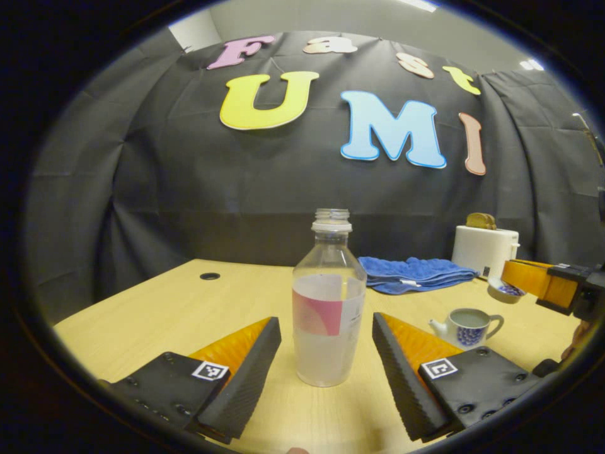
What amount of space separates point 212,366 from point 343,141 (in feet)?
2.028

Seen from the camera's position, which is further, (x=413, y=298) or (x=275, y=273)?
(x=275, y=273)

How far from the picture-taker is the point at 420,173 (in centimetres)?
53.4

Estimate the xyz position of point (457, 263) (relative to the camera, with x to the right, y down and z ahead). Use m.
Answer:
(0.511, 0.138, 0.515)

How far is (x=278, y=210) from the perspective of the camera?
569mm

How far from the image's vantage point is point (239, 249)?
0.597 metres

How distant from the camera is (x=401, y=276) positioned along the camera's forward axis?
1.403 feet

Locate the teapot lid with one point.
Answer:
[504, 290]

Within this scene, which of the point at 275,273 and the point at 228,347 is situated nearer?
the point at 228,347

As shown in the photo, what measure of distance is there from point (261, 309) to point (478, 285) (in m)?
0.576

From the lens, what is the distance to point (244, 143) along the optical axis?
55.8cm

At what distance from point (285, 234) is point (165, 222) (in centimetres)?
43.8

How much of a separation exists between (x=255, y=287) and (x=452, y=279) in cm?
52.2

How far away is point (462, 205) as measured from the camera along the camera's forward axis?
20.97 inches

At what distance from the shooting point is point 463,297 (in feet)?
1.098

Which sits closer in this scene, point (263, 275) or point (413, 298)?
point (413, 298)

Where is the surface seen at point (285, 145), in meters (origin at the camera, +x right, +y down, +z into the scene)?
(-0.055, -0.273, 0.549)

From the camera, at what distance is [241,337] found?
0.351ft
